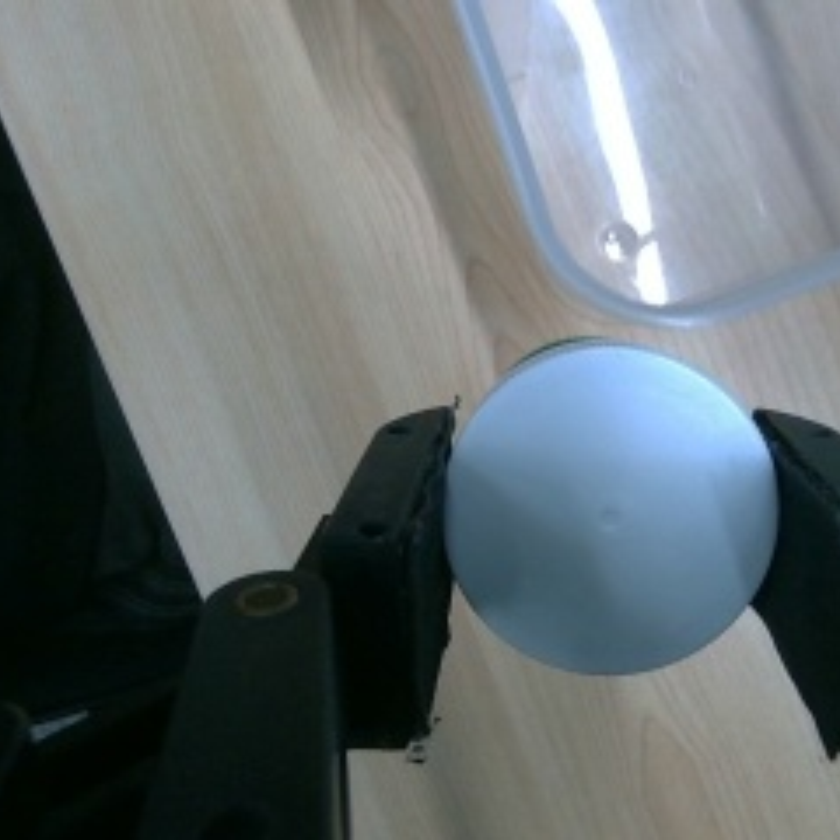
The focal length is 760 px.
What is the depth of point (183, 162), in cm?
26.1
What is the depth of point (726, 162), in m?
0.263
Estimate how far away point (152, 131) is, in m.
0.260
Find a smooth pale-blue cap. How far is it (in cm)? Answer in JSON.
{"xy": [610, 523], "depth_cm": 8.8}
